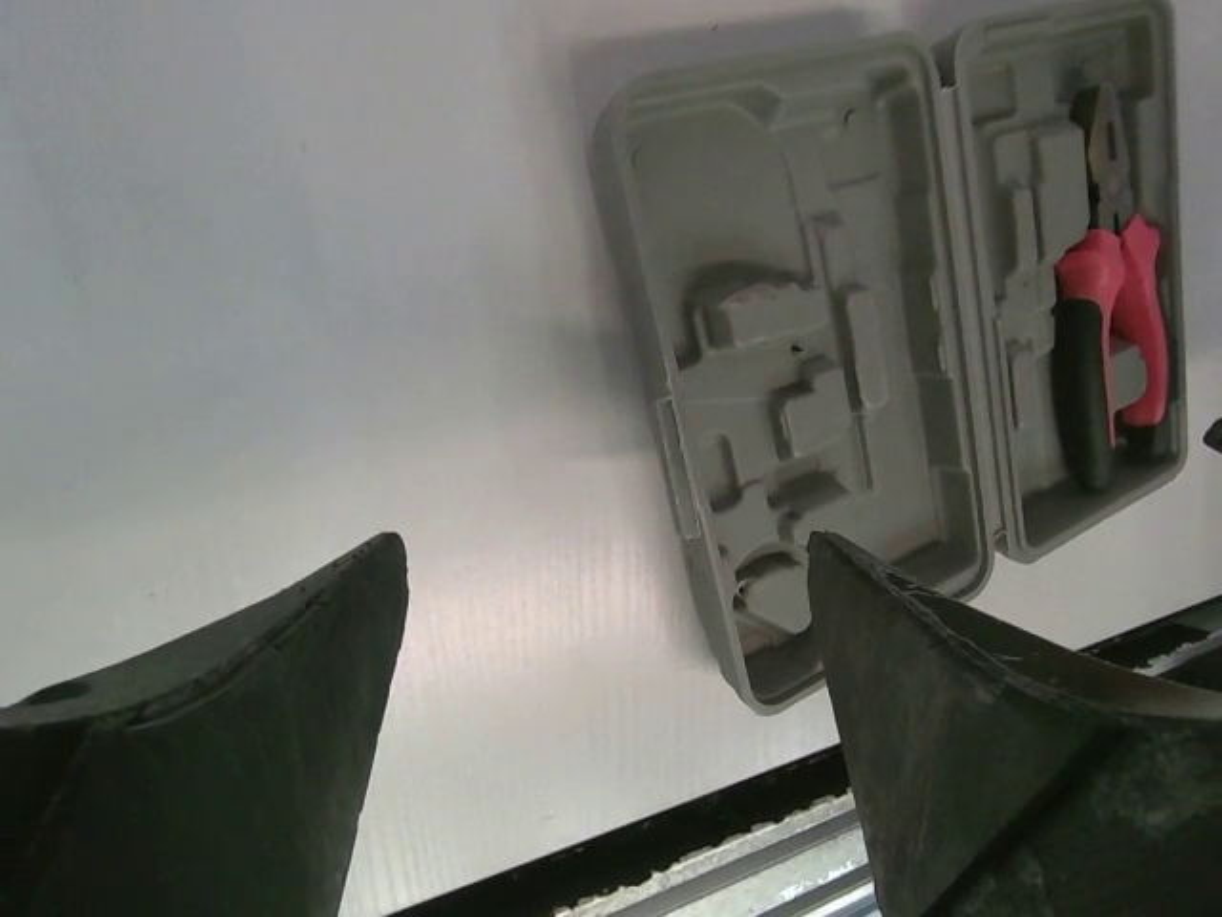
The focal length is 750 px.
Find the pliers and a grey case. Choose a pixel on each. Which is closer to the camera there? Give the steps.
Pliers: at (1104, 276), depth ≈ 29.2 cm
Grey case: at (842, 220), depth ≈ 25.4 cm
Compare the depths: 25.4 < 29.2
Closer to the camera: grey case
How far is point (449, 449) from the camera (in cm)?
21.4
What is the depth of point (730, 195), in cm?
23.5
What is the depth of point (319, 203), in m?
0.190
